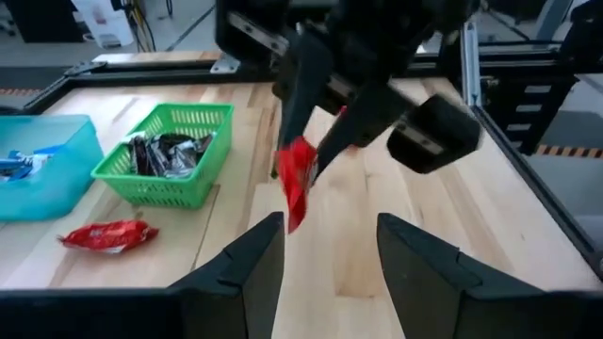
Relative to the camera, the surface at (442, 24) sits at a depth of 15.8 cm.
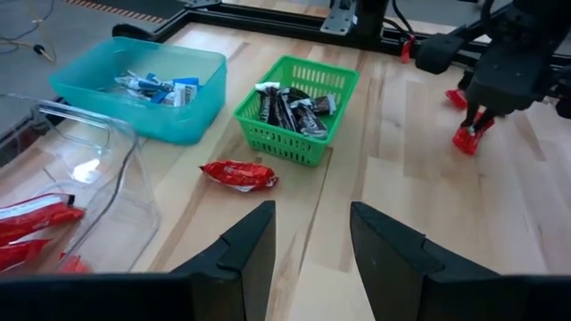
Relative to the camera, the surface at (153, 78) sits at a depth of 42.7 cm.
